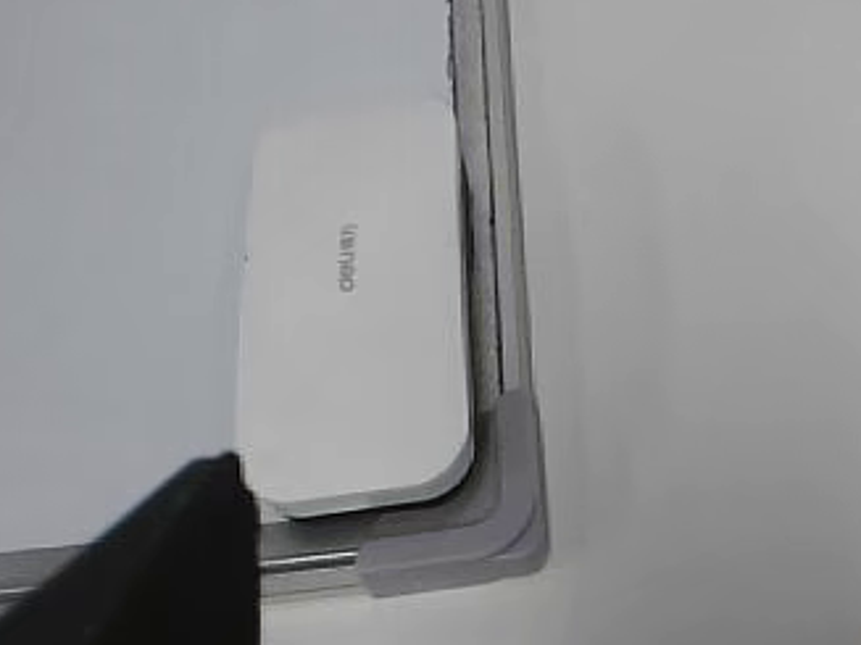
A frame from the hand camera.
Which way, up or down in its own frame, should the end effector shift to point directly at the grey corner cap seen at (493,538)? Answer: down
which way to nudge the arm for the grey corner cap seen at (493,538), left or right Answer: left
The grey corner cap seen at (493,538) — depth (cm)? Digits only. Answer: 33.7
